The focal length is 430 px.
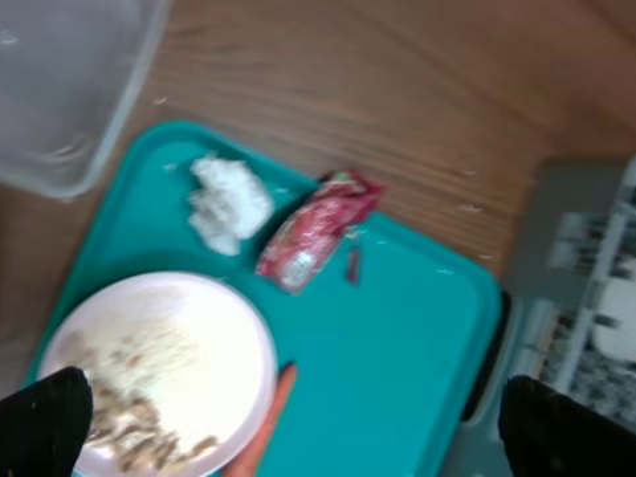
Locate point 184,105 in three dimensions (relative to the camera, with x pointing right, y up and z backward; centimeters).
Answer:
(-11.1, 11.1, -35.4)

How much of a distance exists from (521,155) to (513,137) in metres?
0.024

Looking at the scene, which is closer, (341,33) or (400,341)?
(341,33)

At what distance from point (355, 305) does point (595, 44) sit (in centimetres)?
43.3

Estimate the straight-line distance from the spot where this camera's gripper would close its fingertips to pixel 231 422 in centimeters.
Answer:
32.6

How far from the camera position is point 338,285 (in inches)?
16.54

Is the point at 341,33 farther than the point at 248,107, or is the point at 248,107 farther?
the point at 341,33

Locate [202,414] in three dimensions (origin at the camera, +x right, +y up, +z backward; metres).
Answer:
(-0.102, -0.154, -0.372)

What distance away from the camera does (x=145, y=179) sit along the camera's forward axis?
0.345 meters

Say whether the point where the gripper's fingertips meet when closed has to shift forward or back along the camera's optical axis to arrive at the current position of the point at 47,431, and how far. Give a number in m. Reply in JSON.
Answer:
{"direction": "back", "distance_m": 0.018}

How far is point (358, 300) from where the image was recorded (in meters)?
0.430

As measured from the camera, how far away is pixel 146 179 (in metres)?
0.345

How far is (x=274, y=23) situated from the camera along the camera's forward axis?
1.241ft

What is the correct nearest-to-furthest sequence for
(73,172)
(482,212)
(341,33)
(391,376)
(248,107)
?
(73,172)
(248,107)
(341,33)
(391,376)
(482,212)

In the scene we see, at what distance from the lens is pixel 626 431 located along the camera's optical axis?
7.0 cm

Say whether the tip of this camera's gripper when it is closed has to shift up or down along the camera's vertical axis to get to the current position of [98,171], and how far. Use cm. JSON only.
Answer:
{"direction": "up", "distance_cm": 8.6}

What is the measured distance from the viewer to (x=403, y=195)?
0.444 m

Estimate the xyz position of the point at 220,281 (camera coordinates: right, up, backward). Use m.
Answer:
(-0.086, -0.038, -0.375)

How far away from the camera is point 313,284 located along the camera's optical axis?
1.343 ft

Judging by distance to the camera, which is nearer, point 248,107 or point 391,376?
point 248,107

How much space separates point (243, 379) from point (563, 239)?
35.4cm

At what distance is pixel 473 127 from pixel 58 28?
0.397m

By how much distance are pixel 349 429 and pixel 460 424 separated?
0.131m

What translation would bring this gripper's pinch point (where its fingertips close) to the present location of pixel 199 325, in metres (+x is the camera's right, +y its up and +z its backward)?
(-0.096, -0.040, -0.270)

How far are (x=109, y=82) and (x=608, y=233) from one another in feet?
1.520

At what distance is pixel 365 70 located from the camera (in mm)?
416

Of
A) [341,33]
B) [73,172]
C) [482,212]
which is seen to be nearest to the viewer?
[73,172]
